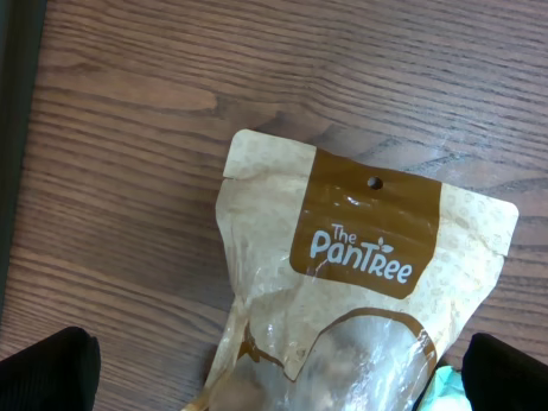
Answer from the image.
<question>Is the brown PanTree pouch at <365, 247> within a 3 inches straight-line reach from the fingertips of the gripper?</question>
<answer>No</answer>
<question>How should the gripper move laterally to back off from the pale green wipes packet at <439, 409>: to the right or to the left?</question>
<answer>Left</answer>
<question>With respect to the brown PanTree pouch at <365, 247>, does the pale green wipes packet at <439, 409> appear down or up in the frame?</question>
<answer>Down</answer>
